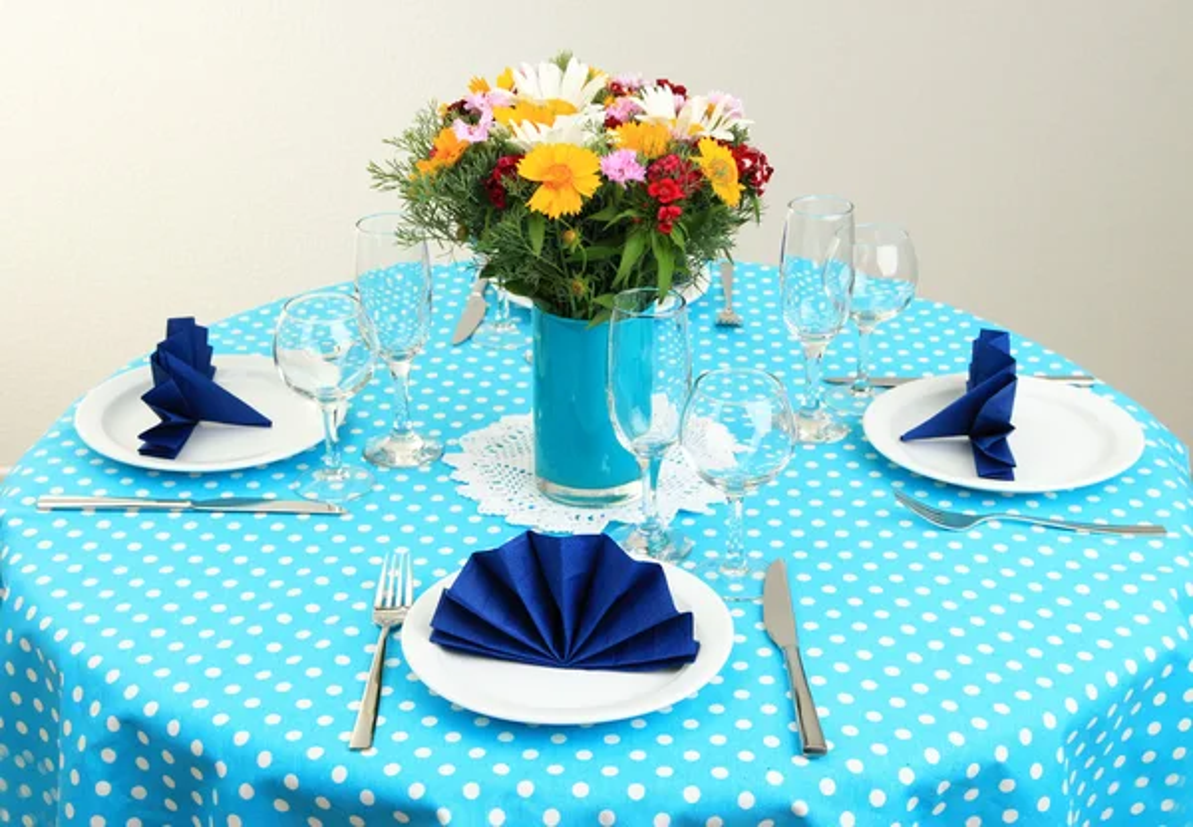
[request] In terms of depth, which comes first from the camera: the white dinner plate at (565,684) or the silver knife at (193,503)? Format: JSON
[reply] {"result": "white dinner plate"}
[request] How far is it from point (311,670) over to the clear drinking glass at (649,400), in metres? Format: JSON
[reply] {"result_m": 0.307}
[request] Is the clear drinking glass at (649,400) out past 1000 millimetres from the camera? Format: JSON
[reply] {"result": true}
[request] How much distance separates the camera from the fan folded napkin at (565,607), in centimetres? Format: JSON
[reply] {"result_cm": 155.7}
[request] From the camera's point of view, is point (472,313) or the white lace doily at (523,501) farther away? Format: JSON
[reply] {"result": "point (472,313)"}
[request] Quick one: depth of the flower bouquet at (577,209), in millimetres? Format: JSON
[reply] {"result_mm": 1659}
